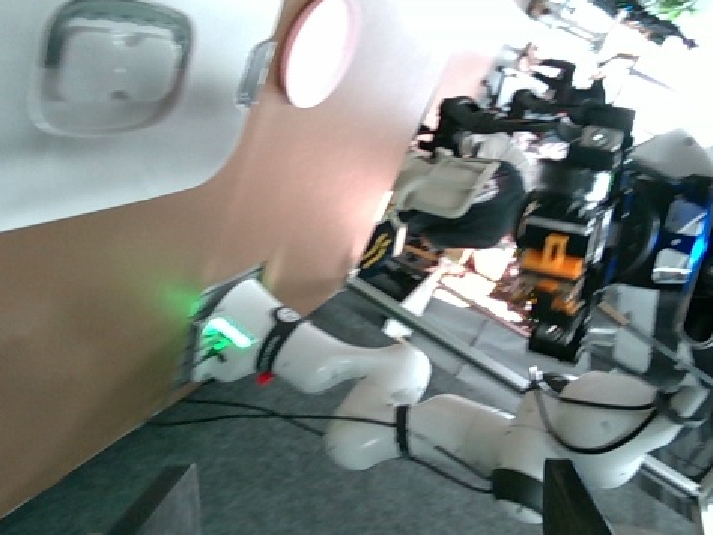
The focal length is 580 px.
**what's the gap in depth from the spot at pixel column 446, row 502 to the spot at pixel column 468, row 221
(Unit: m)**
1.16m.

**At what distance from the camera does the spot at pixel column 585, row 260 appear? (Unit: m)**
0.34m.

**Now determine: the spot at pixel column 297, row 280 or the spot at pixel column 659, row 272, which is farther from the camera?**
The spot at pixel column 297, row 280.

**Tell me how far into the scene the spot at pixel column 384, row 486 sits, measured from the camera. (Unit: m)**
1.21m.

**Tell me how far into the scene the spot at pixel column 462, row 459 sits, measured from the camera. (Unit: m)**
0.89m.

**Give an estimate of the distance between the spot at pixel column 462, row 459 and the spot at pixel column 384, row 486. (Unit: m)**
0.37m.

